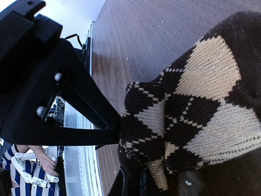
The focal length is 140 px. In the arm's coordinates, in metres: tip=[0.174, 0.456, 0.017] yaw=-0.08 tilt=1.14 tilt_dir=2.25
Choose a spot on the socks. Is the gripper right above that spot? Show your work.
Socks: pixel (196, 102)
Where the gripper would land: (149, 168)
Offset right in the picture ≈ 0.049 m
Offset up in the picture ≈ 0.041 m
Picture right, in the arm's axes = (cos(yaw), sin(yaw)) = (cos(-0.08), sin(-0.08)) = (0.997, -0.080)
Picture up, in the arm's axes = (-sin(yaw), cos(yaw)) = (0.080, 0.997)
Move = offset right × picture right + offset up × picture up = 0.049 × (0.997, -0.080) + 0.041 × (0.080, 0.997) = (0.052, 0.037) m
Goal = tip + move = (0.174, 0.456) + (0.052, 0.037) = (0.226, 0.493) m
Length of the move = √(0.052² + 0.037²) = 0.064 m
Lined up (within 0.02 m)? 0.064 ≥ 0.02, so no
